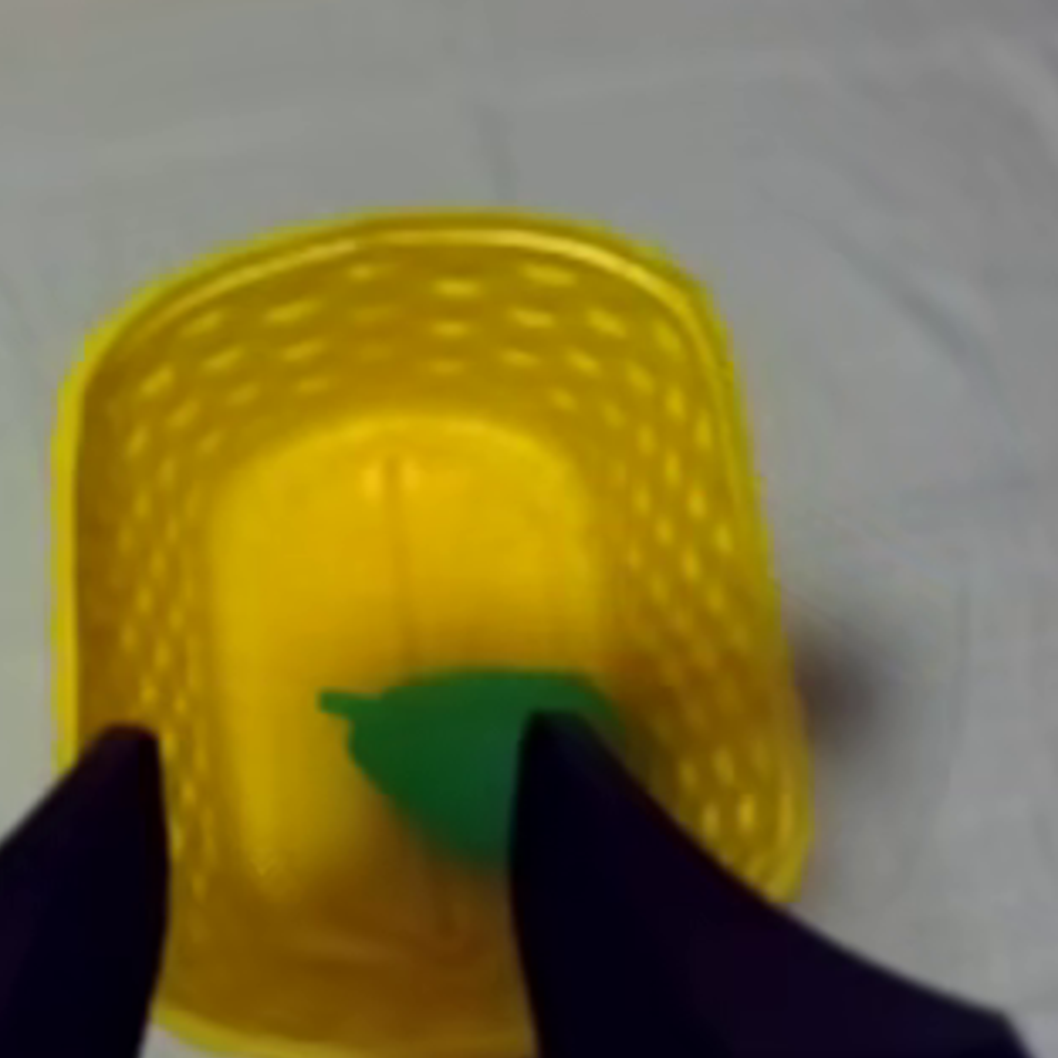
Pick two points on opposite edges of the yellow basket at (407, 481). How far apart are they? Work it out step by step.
Actual size: about 18.1 cm
Opposite edges: (60, 709), (768, 576)
Size in the image = sqrt((768 - 60)^2 + (709 - 576)^2) = 720 px
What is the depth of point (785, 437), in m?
0.43
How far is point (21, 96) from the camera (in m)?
0.50
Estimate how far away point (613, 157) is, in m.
0.47
